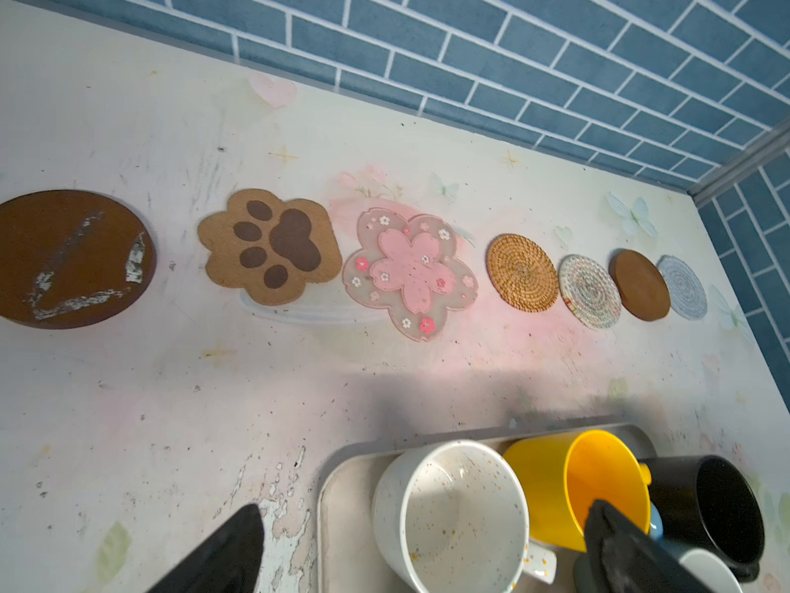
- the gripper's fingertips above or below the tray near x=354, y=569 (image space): above
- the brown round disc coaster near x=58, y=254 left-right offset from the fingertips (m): left: 0.280
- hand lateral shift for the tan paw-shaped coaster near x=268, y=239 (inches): left: 5.9
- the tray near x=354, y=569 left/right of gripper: left
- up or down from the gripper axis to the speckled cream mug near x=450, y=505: down
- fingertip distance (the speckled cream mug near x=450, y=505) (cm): 22.1
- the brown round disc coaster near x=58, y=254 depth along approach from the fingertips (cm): 18.3
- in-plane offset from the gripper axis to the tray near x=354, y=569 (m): left: 0.054 and down: 0.189
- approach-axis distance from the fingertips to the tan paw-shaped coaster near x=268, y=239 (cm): 25.4
